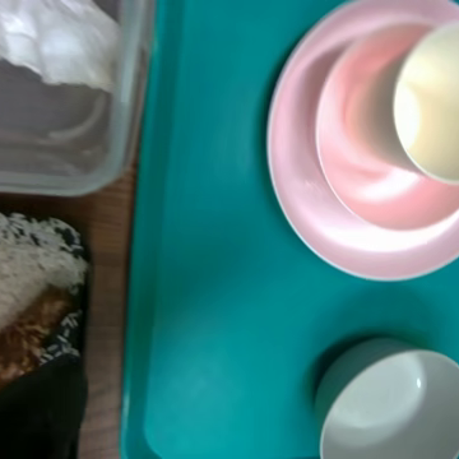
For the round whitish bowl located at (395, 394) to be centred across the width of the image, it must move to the left.
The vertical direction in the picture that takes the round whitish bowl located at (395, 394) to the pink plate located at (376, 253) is up.
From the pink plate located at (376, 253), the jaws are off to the left as seen in the photo.
